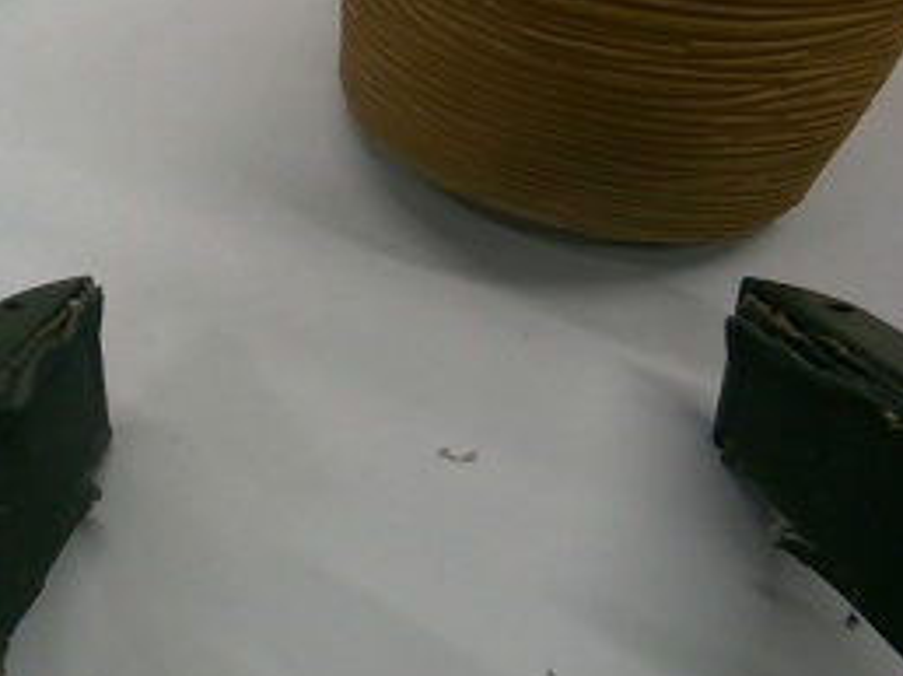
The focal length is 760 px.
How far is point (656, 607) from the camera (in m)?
0.088
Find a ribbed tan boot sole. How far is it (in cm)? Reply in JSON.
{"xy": [645, 50], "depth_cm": 8.9}
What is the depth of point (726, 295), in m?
0.115
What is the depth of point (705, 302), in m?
0.114
